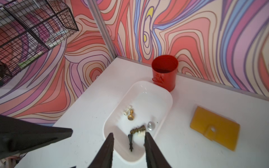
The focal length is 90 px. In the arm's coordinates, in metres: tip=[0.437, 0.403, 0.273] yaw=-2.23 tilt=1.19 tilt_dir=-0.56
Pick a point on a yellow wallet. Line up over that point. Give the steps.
Yellow wallet: pixel (214, 129)
Where the gripper would land: (151, 159)
Offset right in the picture ≈ 0.193 m
Offset up in the picture ≈ 0.062 m
Picture right, in the arm's axes = (cos(yaw), sin(yaw)) = (cos(-2.23), sin(-2.23)) = (-0.612, -0.790)
Picture up, in the arm's axes = (-sin(yaw), cos(yaw)) = (0.790, -0.612)
Move = offset right × picture right + offset up × picture up = 0.193 × (-0.612, -0.790) + 0.062 × (0.790, -0.612) = (-0.069, -0.190) m
New position = tip + move = (0.437, 0.403) + (-0.069, -0.190) = (0.368, 0.213) m
Distance to move = √((-0.069)² + (-0.190)²) = 0.202 m
Lined up to begin with (within 0.02 m)? 0.202 ≥ 0.02, so no
